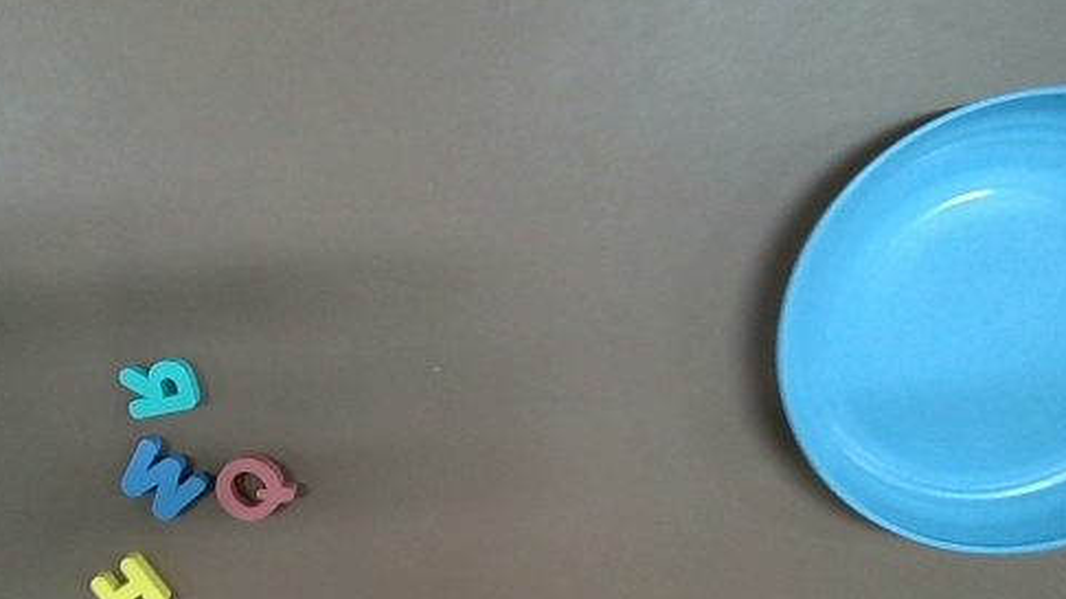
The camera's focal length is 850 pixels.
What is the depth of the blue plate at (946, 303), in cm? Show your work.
Real span ≈ 18.6 cm
Edge pixels: (943, 117), (943, 547)
Apparent span = 547 - 117 = 430 px
Distance from the camera = focal length * real span / apparent span = 850 * 18.6 / 430 = 36.8 cm
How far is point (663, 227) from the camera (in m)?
0.38
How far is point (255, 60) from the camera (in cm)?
37.4
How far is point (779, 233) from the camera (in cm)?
37.2
